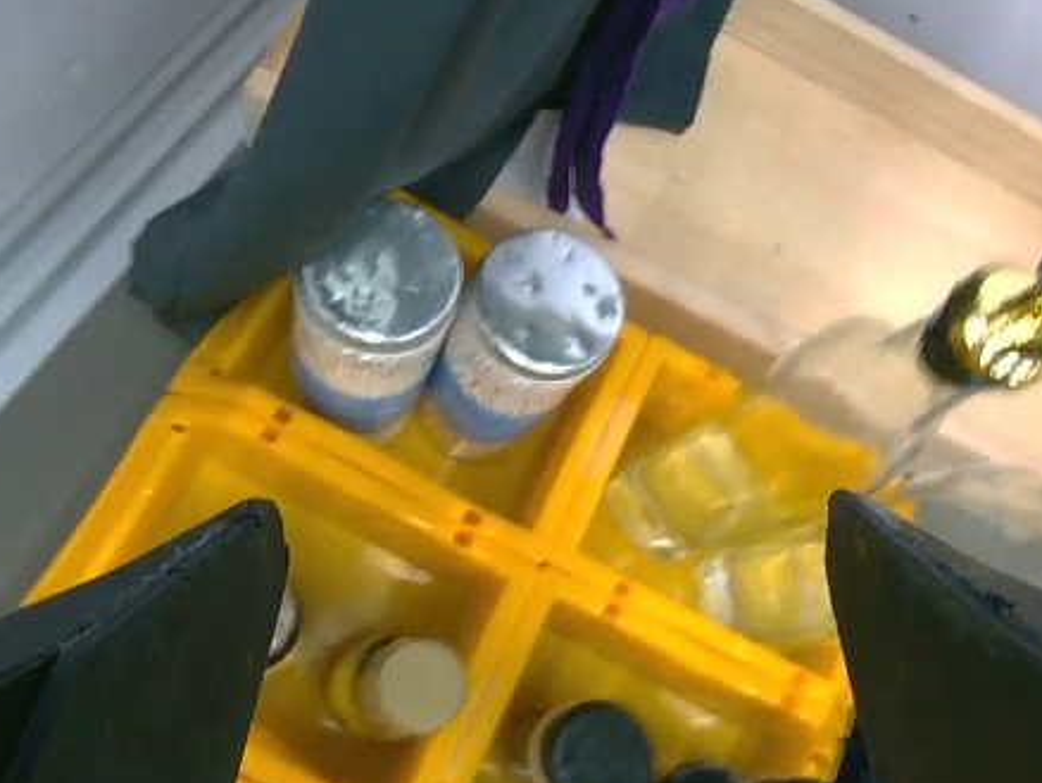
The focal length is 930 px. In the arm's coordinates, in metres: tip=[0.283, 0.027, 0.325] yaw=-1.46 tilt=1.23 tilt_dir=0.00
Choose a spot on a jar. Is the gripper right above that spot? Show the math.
Jar: pixel (377, 298)
Where the gripper would land: (362, 654)
Offset right in the picture ~ -0.017 m
Offset up in the picture ~ 0.108 m
Picture right, in the arm's axes = (cos(yaw), sin(yaw)) = (cos(-1.46), sin(-1.46)) = (0.111, -0.994)
Picture up, in the arm's axes = (-sin(yaw), cos(yaw)) = (0.994, 0.111)
Move = offset right * picture right + offset up * picture up = -0.017 * (0.111, -0.994) + 0.108 * (0.994, 0.111) = (0.105, 0.029) m
New position = tip + move = (0.283, 0.027) + (0.105, 0.029) = (0.388, 0.056) m
Distance to move = sqrt(0.105**2 + 0.029**2) = 0.109 m
Lined up (within 0.02 m)? 0.109 >= 0.02, so no
